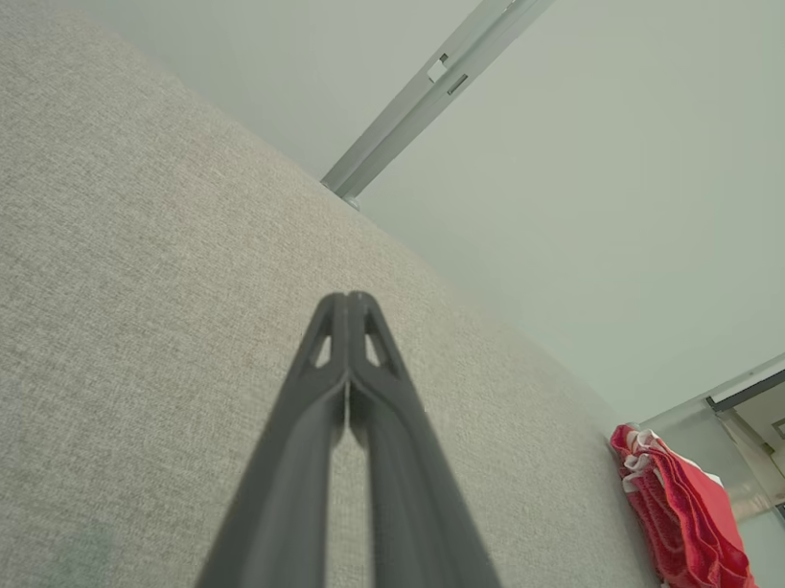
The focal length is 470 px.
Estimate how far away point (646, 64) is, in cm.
64.7
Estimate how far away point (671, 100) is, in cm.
67.6
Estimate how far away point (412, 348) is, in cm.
34.8
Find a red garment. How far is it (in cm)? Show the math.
Pixel: (675, 494)
Edge pixels: (650, 550), (733, 519)
Span in the image = √((733 − 650)² + (550 − 519)²) = 89 px
True span ≈ 7.5 cm
Depth = focal length × true span / span in the image = 470 × 7.5 / 89 = 39.6 cm
